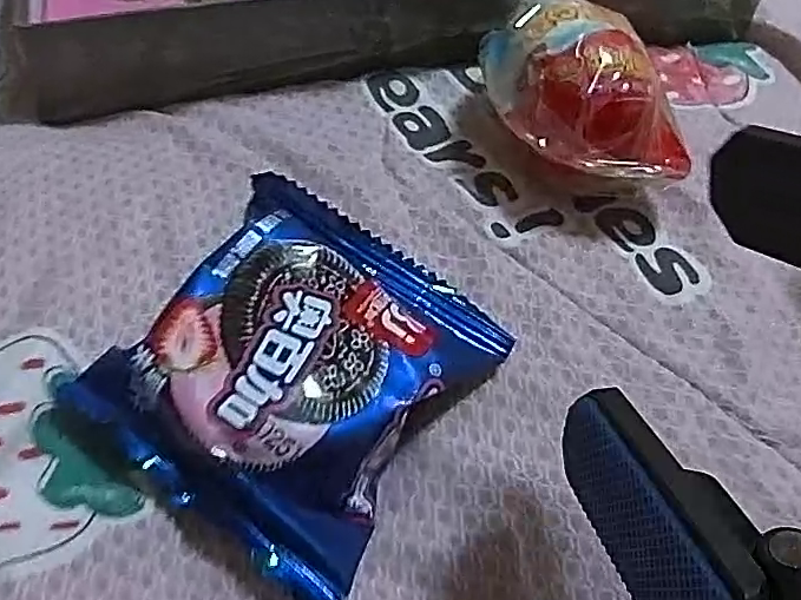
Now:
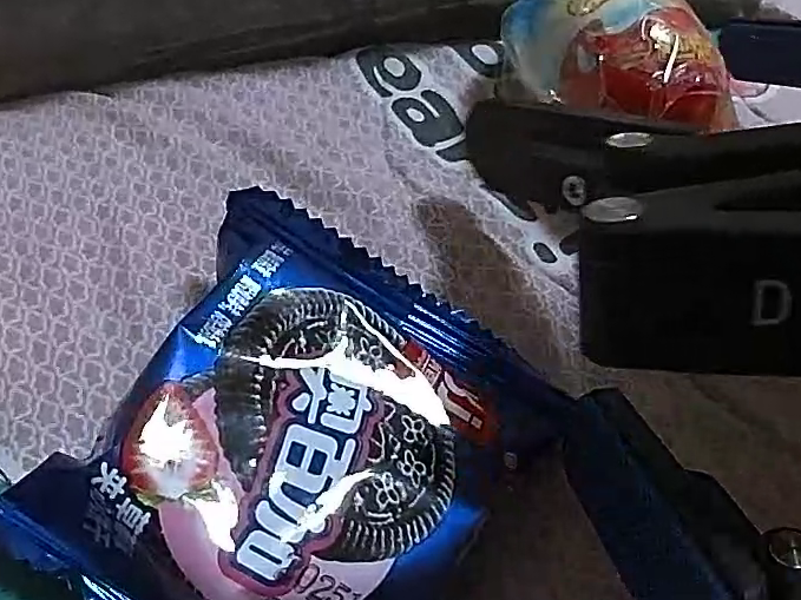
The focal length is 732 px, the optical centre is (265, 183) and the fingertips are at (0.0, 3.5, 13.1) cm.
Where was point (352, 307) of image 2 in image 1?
[327, 254]
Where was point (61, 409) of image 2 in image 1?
[120, 328]
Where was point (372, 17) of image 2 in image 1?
[387, 46]
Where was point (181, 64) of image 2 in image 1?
[226, 88]
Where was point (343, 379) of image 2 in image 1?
[314, 302]
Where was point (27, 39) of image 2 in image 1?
[105, 70]
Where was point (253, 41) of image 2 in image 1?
[285, 69]
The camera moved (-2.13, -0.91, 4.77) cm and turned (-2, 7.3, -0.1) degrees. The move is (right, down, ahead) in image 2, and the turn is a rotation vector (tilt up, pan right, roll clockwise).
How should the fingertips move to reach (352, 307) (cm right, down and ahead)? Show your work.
Match in image 1: (327, 254)
Lens distortion: small
Corrected for the turn = (327, 254) rotated by (2, -7.3, 0.1) degrees = (233, 228)
Disparity in x = 233 - 352 = -119 px
Pixels from centre = 233 - 265 = -32 px
Depth = (focal length * move right - pixels from centre * move ahead) / disparity = (732 * (-2.13) - (-32) * 4.77) / (-119) = (-1559.16 - (-152.64)) / (-119) = -1406.52 / (-119) = 11.8 cm
Right of the camera = (x - centre x) * depth / focal length = (352 - 265) * 11.8 / 732 = 1.4 cm
Down from the camera = (y - centre y) * depth / focal length = (307 - 183) * 11.8 / 732 = 2.0 cm
From the fingertips = (right, down, depth) - fingertips = (1.4, 2.0, 11.8) - (0.0, 3.5, 13.1) = (1.4, -1.5, -1.3) cm
Would the fingertips close on that exact spot? maybe
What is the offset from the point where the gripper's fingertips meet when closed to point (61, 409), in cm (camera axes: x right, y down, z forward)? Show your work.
Match in image 1: (120, 328)
Lens distortion: too large to triangulate
Depth ≈ 11.4 cm
Right of the camera ≈ -3.4 cm
Down from the camera ≈ 3.8 cm
From the fingertips = (right, down, depth) - fingertips = (-3.4, 3.8, 11.4) - (0.0, 3.5, 13.1) = (-3.4, 0.3, -1.7) cm
Would the fingertips close on that exact spot? maybe
